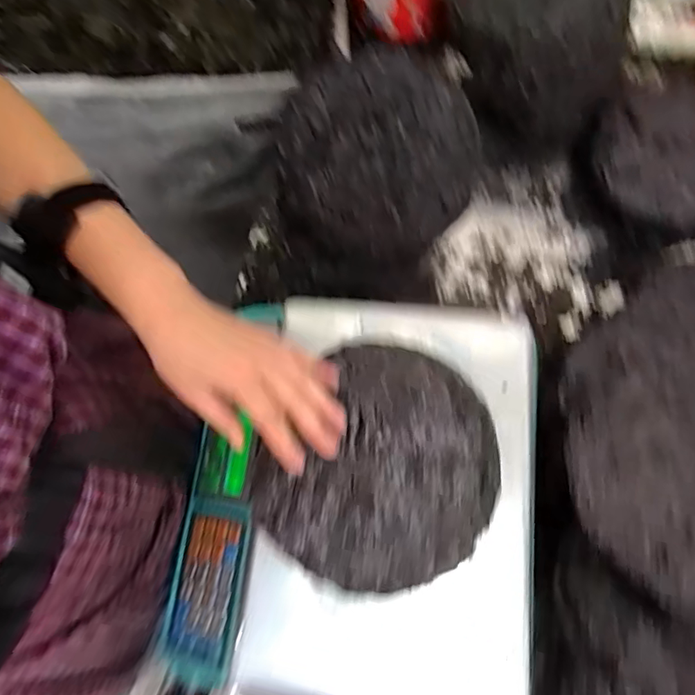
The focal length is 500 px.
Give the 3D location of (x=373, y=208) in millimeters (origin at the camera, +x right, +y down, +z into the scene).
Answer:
(31, -146, 516)

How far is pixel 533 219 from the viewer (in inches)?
25.92

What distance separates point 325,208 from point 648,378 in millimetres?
364

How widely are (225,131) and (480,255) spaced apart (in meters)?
0.35

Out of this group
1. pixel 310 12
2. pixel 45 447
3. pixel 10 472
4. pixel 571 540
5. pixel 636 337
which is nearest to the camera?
pixel 10 472

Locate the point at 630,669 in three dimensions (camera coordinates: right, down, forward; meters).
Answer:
(0.228, 0.256, 0.391)

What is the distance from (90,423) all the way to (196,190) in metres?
0.37

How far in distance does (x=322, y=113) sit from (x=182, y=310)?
263 mm

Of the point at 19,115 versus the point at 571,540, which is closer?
the point at 19,115

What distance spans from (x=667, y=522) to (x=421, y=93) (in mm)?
459

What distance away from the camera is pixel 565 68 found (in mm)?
520

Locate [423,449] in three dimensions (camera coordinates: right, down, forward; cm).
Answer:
(6.7, 8.3, 41.6)

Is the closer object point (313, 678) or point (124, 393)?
point (124, 393)

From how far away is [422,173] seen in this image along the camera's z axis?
1.652 ft

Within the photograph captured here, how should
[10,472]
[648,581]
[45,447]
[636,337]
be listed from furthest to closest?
[636,337] > [648,581] > [45,447] > [10,472]

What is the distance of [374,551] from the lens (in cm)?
41.0

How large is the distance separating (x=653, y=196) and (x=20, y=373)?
66.5 centimetres

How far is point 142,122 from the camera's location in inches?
23.04

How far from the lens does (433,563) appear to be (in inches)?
15.70

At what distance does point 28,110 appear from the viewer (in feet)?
1.19

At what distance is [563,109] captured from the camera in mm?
604

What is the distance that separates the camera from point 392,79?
0.50m
